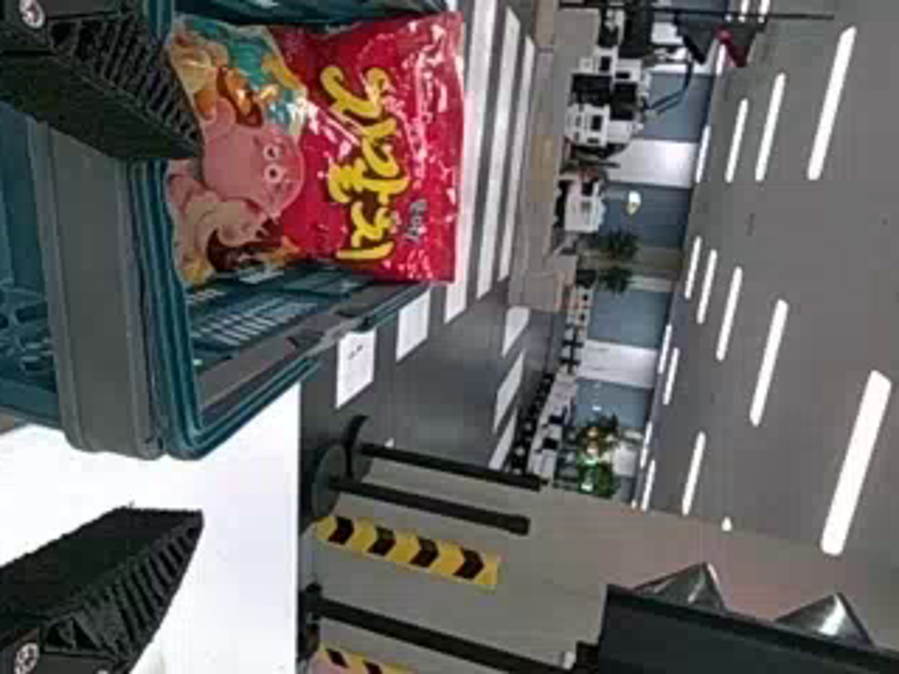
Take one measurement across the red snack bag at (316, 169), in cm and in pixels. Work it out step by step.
True size: about 13.8 cm
Edges: (315, 36), (317, 258)
Apparent size = sqrt((317 - 315)^2 + (258 - 36)^2) = 222 px
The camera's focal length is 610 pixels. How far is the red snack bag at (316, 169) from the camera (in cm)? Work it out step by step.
Depth = focal length * true size / apparent size = 610 * 13.8 / 222 = 37.9 cm
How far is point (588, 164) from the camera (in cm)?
960.3
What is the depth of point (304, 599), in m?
1.76
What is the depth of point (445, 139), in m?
0.41
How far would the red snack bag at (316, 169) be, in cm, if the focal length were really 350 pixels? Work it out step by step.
Depth = focal length * true size / apparent size = 350 * 13.8 / 222 = 21.8 cm
